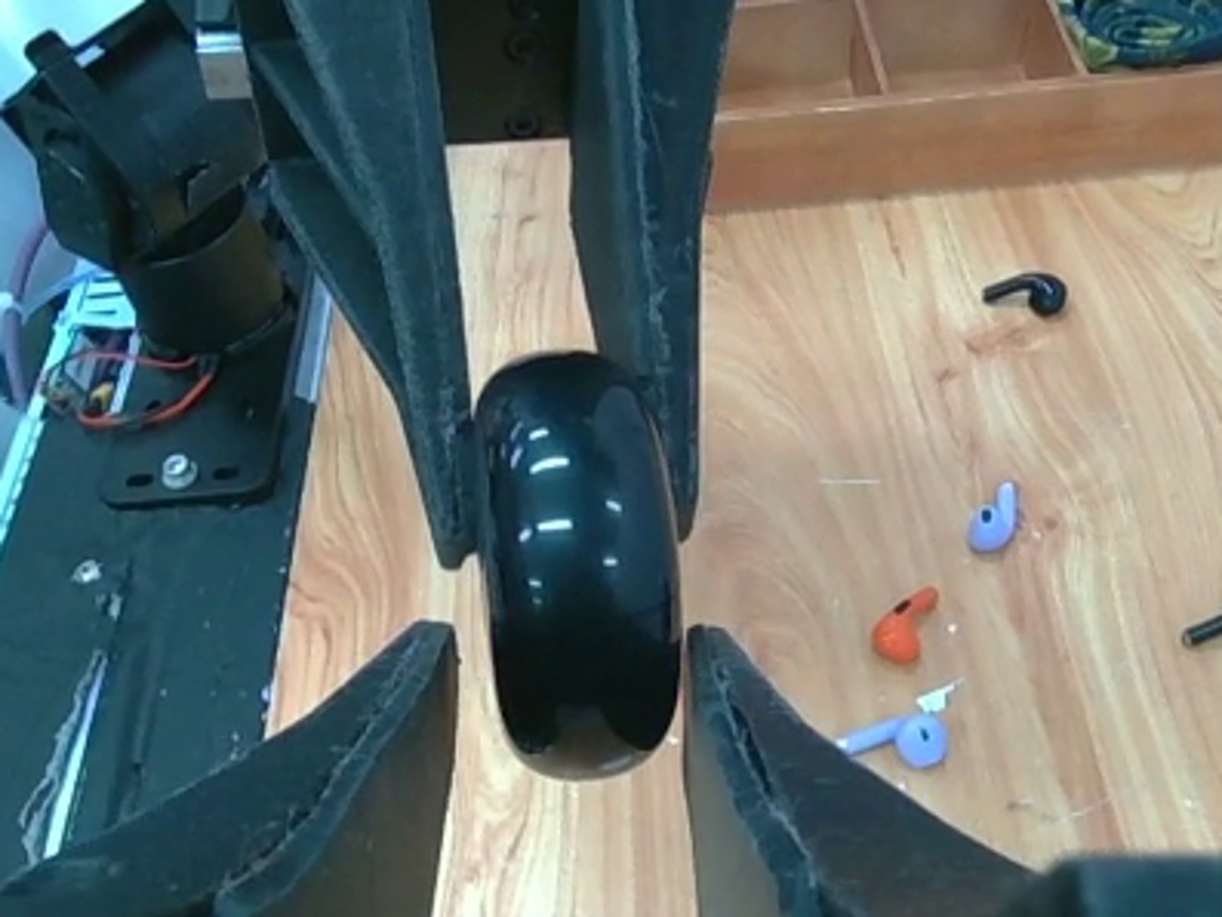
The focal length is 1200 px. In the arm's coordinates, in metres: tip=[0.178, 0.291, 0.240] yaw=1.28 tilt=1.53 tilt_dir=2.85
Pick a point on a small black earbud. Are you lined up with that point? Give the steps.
Small black earbud: at (1048, 290)
Going straight down, the gripper lands at: (567, 654)
Error right in the picture ≈ 0.168 m
Error up in the picture ≈ 0.289 m
Picture right, in the arm's axes = (cos(yaw), sin(yaw)) = (cos(1.28), sin(1.28)) = (0.287, 0.958)
Picture up, in the arm's axes = (-sin(yaw), cos(yaw)) = (-0.958, 0.287)
Move = error right × picture right + error up × picture up = 0.168 × (0.287, 0.958) + 0.289 × (-0.958, 0.287) = (-0.229, 0.244) m
Target = tip + move = (0.178, 0.291) + (-0.229, 0.244) = (-0.051, 0.535) m
Length of the move = √((-0.229)² + 0.244²) = 0.335 m
Lined up (within 0.02 m)? 0.335 ≥ 0.02, so no
